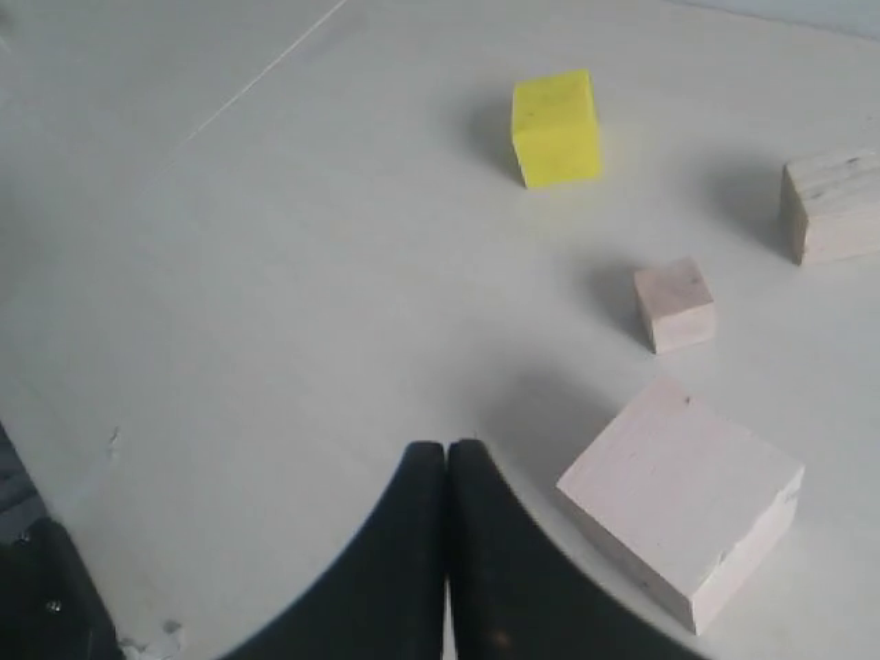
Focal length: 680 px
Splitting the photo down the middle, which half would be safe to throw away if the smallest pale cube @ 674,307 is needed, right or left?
left
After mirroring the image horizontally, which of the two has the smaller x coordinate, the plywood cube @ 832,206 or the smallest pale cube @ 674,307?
the plywood cube
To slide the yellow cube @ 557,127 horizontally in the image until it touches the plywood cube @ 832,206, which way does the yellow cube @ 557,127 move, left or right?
right
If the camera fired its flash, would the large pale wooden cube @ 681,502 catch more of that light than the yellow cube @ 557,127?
yes
